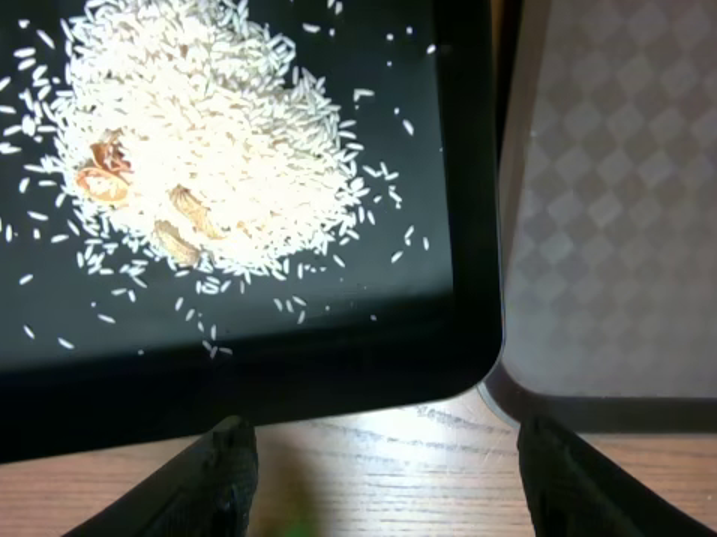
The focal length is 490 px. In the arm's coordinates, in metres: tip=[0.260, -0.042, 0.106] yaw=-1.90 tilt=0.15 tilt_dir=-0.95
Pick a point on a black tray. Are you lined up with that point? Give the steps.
Black tray: at (9, 399)
Going straight down, the gripper lands at: (359, 259)
Offset right in the image ≈ -0.153 m
Offset up in the image ≈ -0.061 m
Image right, in the arm's axes = (cos(yaw), sin(yaw)) = (cos(-1.90), sin(-1.90)) = (-0.323, -0.946)
Image up, in the arm's axes = (-sin(yaw), cos(yaw)) = (0.946, -0.323)
Move = offset right × image right + offset up × image up = -0.153 × (-0.323, -0.946) + (-0.061) × (0.946, -0.323) = (-0.008, 0.164) m
Goal = tip + move = (0.260, -0.042) + (-0.008, 0.164) = (0.252, 0.122) m
Length of the move = √((-0.008)² + 0.164²) = 0.164 m
Lined up (within 0.02 m)? 0.164 ≥ 0.02, so no
